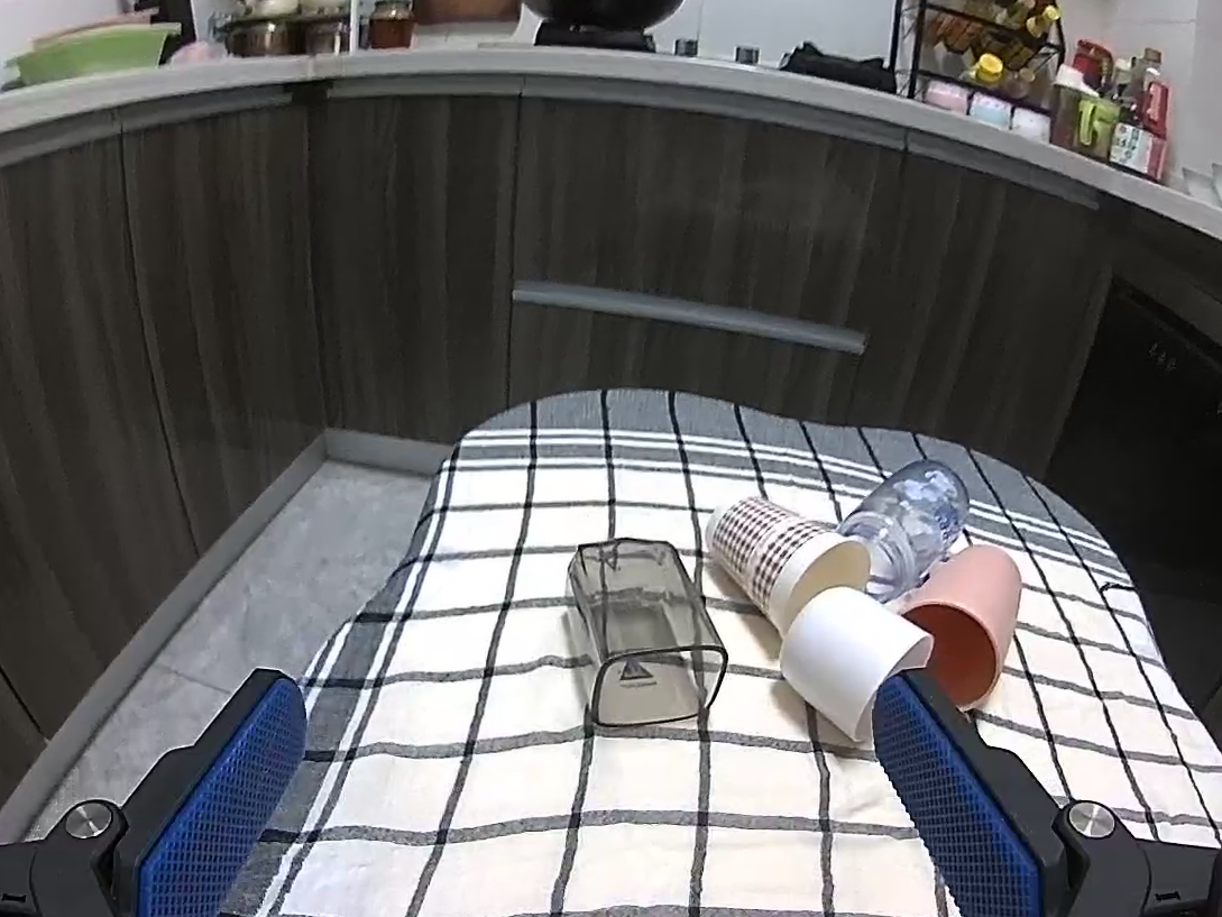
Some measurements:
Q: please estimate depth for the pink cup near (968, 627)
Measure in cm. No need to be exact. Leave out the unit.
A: 34
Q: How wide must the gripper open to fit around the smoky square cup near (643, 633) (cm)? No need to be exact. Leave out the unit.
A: 6
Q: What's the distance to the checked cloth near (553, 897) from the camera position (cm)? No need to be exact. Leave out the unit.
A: 25
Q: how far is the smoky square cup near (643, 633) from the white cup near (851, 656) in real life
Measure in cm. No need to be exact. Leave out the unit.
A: 11
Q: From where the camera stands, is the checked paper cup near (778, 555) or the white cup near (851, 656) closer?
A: white cup
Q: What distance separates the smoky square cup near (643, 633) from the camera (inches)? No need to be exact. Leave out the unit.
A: 13
